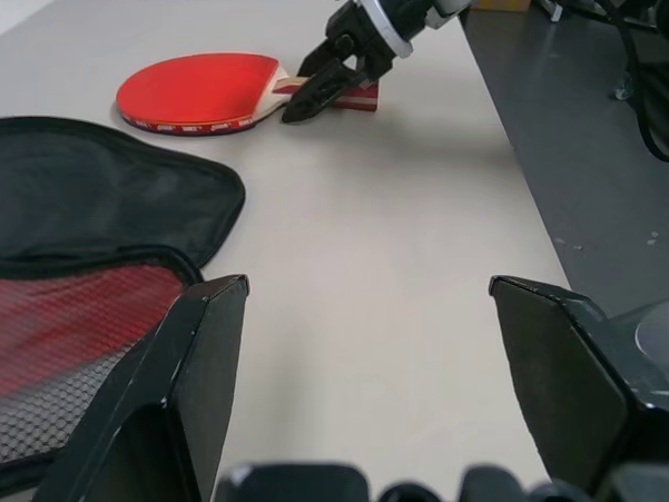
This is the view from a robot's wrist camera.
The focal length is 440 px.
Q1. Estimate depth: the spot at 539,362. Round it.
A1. Around 8 cm.

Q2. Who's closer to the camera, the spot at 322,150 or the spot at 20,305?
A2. The spot at 20,305.

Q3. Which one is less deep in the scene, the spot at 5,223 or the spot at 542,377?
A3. The spot at 542,377.

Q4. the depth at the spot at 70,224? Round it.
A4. Around 29 cm.

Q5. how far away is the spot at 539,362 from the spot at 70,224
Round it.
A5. Around 31 cm.

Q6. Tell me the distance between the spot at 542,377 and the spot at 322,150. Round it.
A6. Around 31 cm.

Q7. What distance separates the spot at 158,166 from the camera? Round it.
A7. Around 34 cm.

